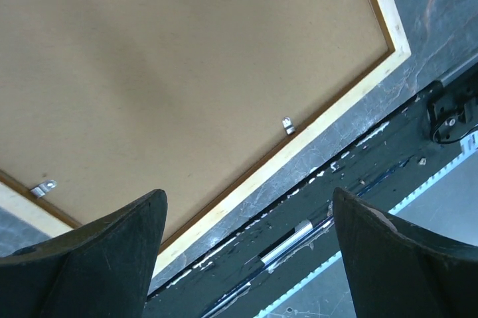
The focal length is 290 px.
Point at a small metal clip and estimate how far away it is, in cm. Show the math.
Location: (47, 185)
Edges: (34, 194), (55, 181)
Size in pixels = sqrt((55 - 34)^2 + (194 - 181)^2) = 25 px
True size ≈ 1.8 cm
Depth = focal length * true size / size in pixels = 290 * 1.8 / 25 = 20.9 cm
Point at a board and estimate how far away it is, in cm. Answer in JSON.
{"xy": [133, 94], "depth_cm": 21.7}
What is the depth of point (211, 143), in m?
0.25
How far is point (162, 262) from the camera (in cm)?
27.3
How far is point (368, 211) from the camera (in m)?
0.11
